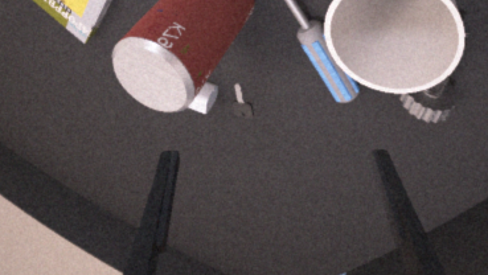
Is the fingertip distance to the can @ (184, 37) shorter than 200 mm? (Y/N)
Y
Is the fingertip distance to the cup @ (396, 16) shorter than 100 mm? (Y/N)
N
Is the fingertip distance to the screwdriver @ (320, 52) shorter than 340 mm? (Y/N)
Y
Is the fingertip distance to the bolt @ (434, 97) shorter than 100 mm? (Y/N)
N
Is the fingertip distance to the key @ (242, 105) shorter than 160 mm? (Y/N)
N
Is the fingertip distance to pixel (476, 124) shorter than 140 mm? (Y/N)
N
